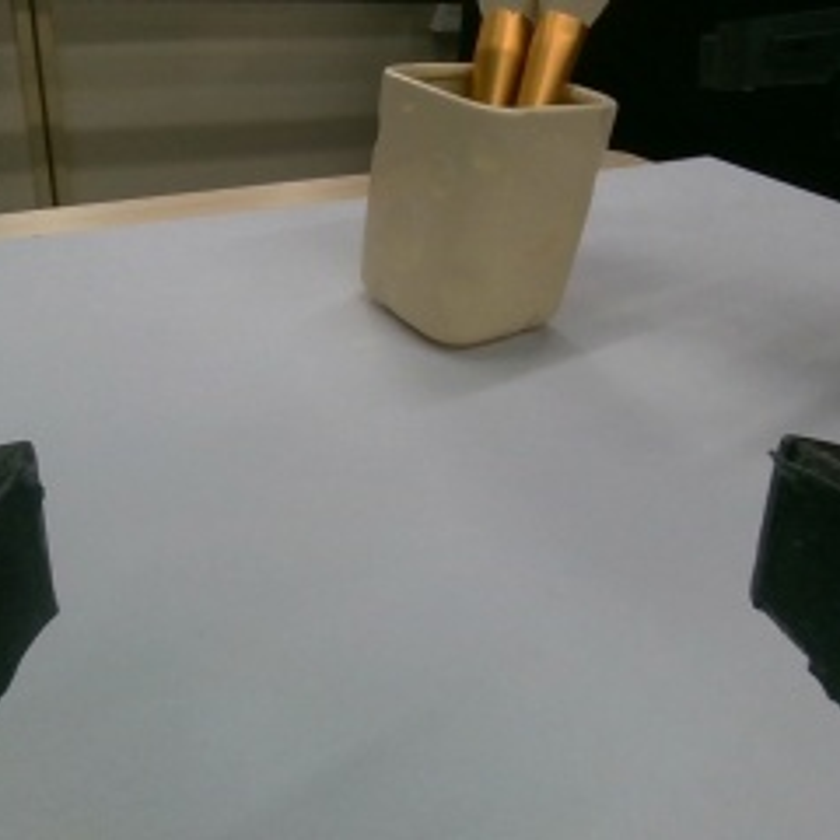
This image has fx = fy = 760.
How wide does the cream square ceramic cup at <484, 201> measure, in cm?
~9.5 centimeters.

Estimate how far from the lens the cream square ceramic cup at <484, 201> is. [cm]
~30.5 centimeters.

